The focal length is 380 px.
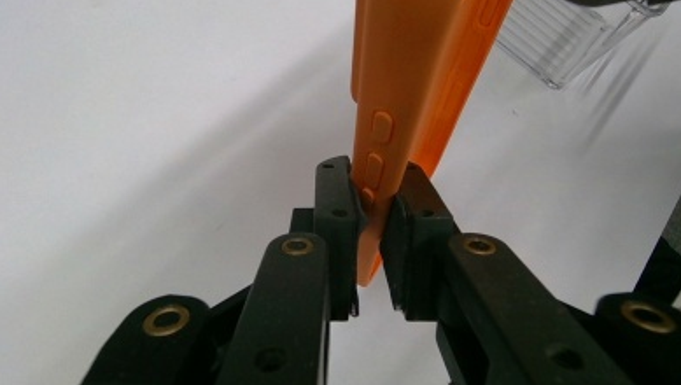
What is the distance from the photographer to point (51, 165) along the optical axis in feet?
0.63

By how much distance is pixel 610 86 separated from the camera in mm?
281

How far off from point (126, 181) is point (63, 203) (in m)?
0.03

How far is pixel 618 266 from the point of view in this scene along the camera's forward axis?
23.1 cm

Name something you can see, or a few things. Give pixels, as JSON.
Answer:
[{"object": "phone case", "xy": [408, 86]}]

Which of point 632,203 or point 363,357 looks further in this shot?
point 632,203

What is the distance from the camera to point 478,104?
0.25 meters

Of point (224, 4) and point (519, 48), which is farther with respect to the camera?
point (519, 48)

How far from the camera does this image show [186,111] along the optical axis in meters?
0.22

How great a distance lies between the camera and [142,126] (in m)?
0.21

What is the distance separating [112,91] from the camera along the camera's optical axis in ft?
0.69

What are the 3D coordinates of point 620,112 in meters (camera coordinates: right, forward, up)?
(0.204, 0.274, 0.058)

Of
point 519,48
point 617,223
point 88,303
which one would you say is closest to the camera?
point 88,303

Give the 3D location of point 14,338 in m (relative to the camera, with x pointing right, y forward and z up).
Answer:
(-0.142, 0.166, -0.064)

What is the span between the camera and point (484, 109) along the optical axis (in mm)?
253

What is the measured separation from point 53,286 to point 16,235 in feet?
0.10

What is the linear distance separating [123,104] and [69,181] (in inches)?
1.98

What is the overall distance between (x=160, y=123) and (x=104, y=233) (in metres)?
0.07
